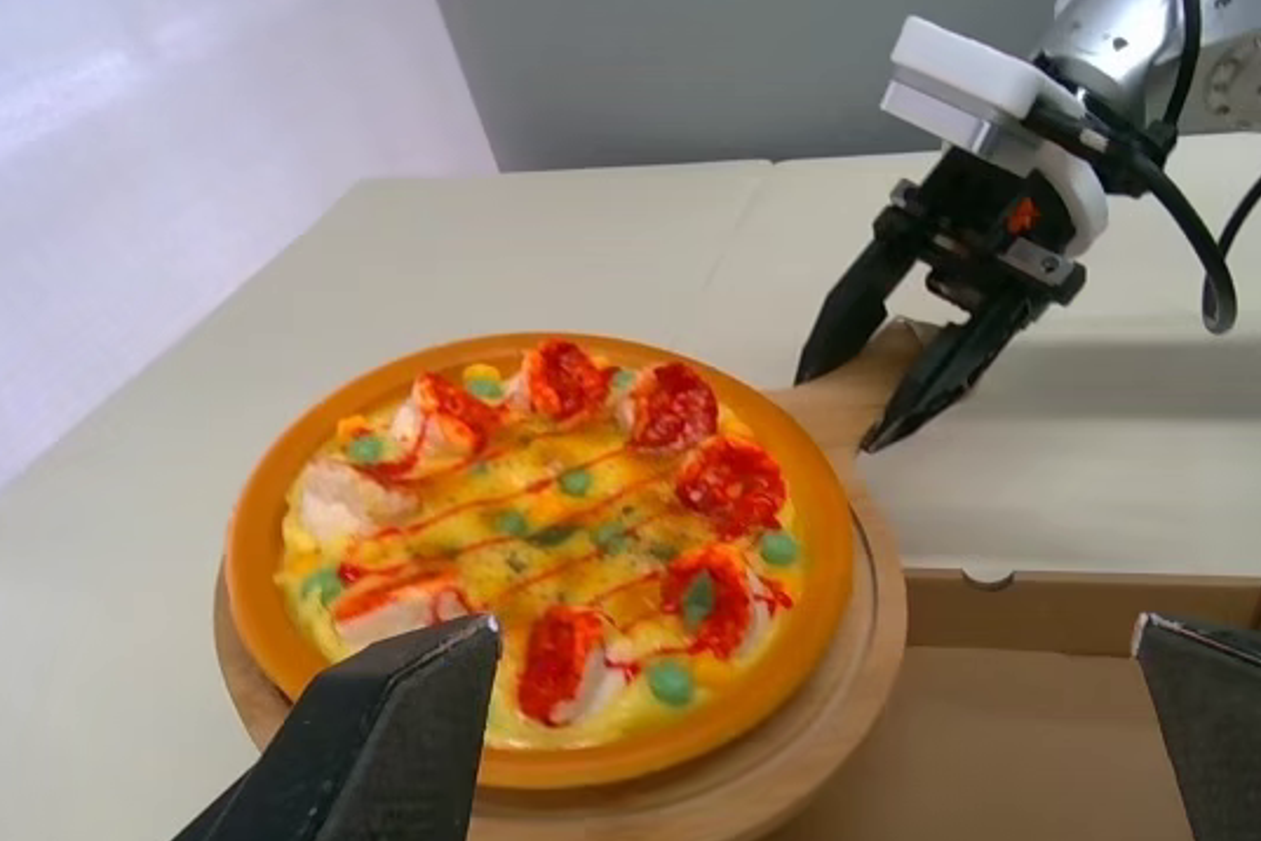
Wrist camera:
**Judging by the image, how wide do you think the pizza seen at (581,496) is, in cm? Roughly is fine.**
13 centimeters

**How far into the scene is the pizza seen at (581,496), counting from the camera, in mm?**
245 millimeters

